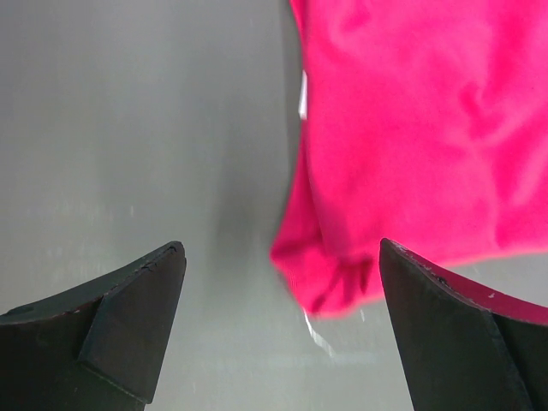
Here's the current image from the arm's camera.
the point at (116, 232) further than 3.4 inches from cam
Yes
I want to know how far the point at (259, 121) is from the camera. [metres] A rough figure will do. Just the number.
0.19
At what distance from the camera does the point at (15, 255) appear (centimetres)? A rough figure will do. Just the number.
18
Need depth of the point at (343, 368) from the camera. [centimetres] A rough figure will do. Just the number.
22
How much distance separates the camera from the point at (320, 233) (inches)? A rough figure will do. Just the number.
8
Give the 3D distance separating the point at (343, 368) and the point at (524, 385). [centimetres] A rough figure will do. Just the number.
17
